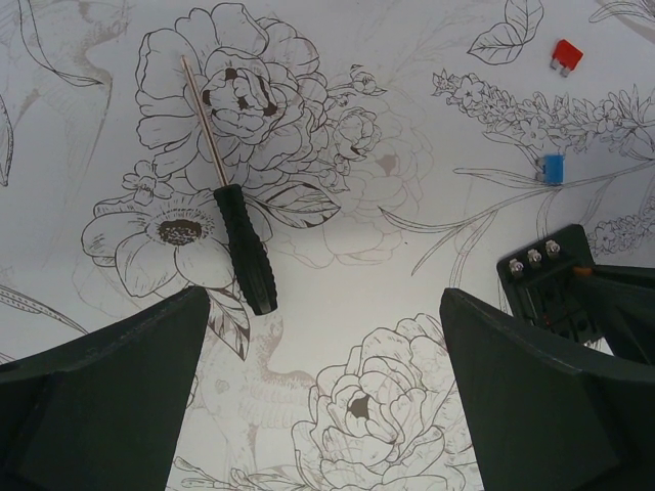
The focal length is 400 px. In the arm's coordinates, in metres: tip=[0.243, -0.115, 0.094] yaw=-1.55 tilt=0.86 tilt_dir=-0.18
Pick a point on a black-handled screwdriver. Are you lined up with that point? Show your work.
Black-handled screwdriver: pixel (253, 271)
Going straight down, the gripper lands at: (283, 270)
Error right in the image: about -0.018 m
Error up in the image: about 0.001 m
Image right, in the arm's axes = (cos(yaw), sin(yaw)) = (cos(-1.55), sin(-1.55)) = (0.021, -1.000)
Image up, in the arm's axes = (-sin(yaw), cos(yaw)) = (1.000, 0.021)
Move = error right * image right + error up * image up = -0.018 * (0.021, -1.000) + 0.001 * (1.000, 0.021) = (0.001, 0.018) m
Target = tip + move = (0.243, -0.115) + (0.001, 0.018) = (0.244, -0.097) m
Distance to move = sqrt(0.001^2 + 0.018^2) = 0.018 m
Lined up (within 0.02 m)? 0.018 < 0.02, so yes
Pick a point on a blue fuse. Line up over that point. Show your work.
Blue fuse: pixel (551, 164)
Going straight down, the gripper lands at: (283, 270)
Error right in the image: about 0.181 m
Error up in the image: about 0.068 m
Image right, in the arm's axes = (cos(yaw), sin(yaw)) = (cos(-1.55), sin(-1.55)) = (0.021, -1.000)
Image up, in the arm's axes = (-sin(yaw), cos(yaw)) = (1.000, 0.021)
Move = error right * image right + error up * image up = 0.181 * (0.021, -1.000) + 0.068 * (1.000, 0.021) = (0.072, -0.180) m
Target = tip + move = (0.243, -0.115) + (0.072, -0.180) = (0.315, -0.295) m
Distance to move = sqrt(0.072^2 + (-0.180)^2) = 0.194 m
Lined up already (within 0.02 m)? 0.194 >= 0.02, so no
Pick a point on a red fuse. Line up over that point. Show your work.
Red fuse: pixel (567, 55)
Going straight down, the gripper lands at: (283, 270)
Error right in the image: about 0.191 m
Error up in the image: about 0.141 m
Image right, in the arm's axes = (cos(yaw), sin(yaw)) = (cos(-1.55), sin(-1.55)) = (0.021, -1.000)
Image up, in the arm's axes = (-sin(yaw), cos(yaw)) = (1.000, 0.021)
Move = error right * image right + error up * image up = 0.191 * (0.021, -1.000) + 0.141 * (1.000, 0.021) = (0.145, -0.188) m
Target = tip + move = (0.243, -0.115) + (0.145, -0.188) = (0.388, -0.303) m
Distance to move = sqrt(0.145^2 + (-0.188)^2) = 0.237 m
Lined up already (within 0.02 m)? 0.237 >= 0.02, so no
